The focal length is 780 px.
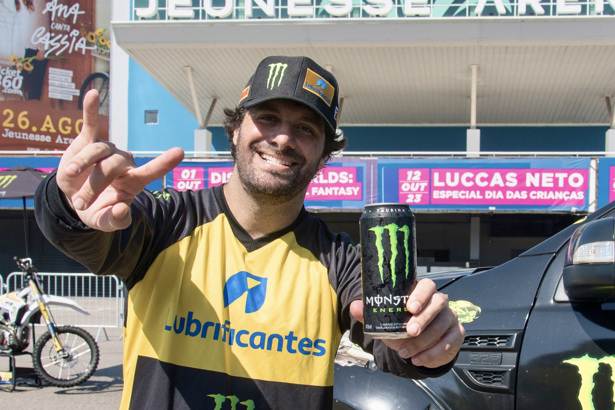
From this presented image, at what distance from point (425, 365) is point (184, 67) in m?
22.4

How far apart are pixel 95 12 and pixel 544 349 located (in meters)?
34.4

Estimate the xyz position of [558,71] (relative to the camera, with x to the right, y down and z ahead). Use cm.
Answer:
(731, -388, 2252)

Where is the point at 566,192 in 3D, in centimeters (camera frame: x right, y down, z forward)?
(629, -31, 1852)

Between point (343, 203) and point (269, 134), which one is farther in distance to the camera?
point (343, 203)

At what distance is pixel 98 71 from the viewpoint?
113ft

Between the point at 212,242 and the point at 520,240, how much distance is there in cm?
2562

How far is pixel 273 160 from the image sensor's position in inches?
70.5

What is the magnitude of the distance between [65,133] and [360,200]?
709 inches

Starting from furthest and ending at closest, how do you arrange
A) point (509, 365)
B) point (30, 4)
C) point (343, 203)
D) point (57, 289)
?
point (30, 4) → point (343, 203) → point (57, 289) → point (509, 365)

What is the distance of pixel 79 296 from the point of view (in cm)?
1472

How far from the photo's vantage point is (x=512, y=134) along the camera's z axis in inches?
1146

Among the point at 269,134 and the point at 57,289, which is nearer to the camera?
the point at 269,134

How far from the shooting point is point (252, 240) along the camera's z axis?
184 cm

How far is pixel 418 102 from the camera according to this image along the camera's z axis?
27078 mm

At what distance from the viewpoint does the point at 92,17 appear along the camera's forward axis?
34.1m

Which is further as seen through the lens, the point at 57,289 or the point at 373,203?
the point at 57,289

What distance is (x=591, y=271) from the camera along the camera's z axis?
6.39ft

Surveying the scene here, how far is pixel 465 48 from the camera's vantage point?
21.4 metres

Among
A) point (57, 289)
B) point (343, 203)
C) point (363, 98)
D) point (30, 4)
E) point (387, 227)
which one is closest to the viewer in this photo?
point (387, 227)

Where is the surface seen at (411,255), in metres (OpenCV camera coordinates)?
(0.21, 0.10, 1.53)

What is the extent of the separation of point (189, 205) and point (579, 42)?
20160 mm

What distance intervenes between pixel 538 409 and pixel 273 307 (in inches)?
34.1
